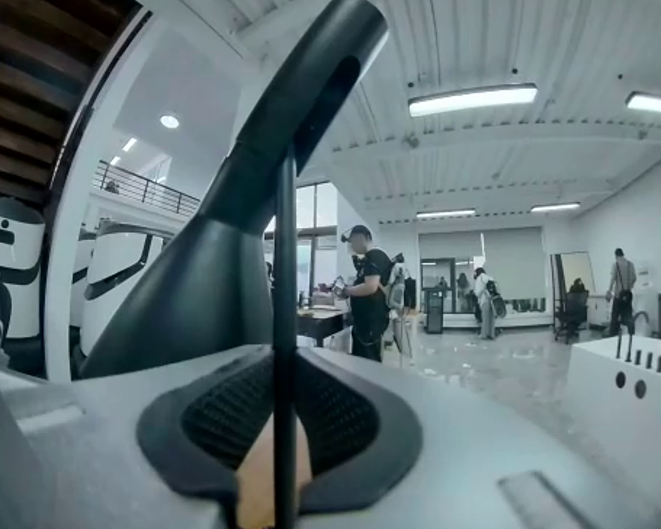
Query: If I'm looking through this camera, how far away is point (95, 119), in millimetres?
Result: 499 mm
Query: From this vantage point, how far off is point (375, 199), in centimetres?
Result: 476.8 cm
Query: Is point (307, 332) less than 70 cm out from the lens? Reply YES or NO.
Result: NO
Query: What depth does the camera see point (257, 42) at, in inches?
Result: 40.6 in
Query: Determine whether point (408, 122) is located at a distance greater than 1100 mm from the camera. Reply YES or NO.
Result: YES
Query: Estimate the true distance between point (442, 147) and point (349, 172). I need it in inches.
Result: 55.9 in
